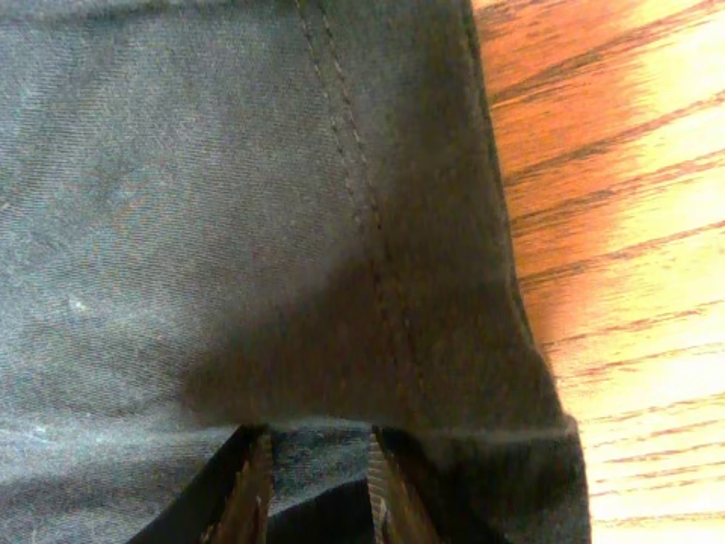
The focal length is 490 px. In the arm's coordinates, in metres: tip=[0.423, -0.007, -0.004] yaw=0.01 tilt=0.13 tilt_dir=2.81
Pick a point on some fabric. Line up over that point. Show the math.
Fabric: at (177, 242)
Spot straight below the gripper: (319, 441)
Error right in the picture: about -0.025 m
Error up in the picture: about 0.040 m
Picture right, in the arm's axes = (cos(yaw), sin(yaw)) = (cos(0.01), sin(0.01)) = (1.000, 0.010)
Picture up, in the arm's axes = (-sin(yaw), cos(yaw)) = (-0.010, 1.000)
Move = error right * picture right + error up * picture up = -0.025 * (1.000, 0.010) + 0.040 * (-0.010, 1.000) = (-0.025, 0.040) m
New position = tip + move = (0.423, -0.007) + (-0.025, 0.040) = (0.398, 0.033) m
Length of the move = sqrt((-0.025)^2 + 0.040^2) = 0.047 m
Lined up already (within 0.02 m)? 0.047 >= 0.02, so no
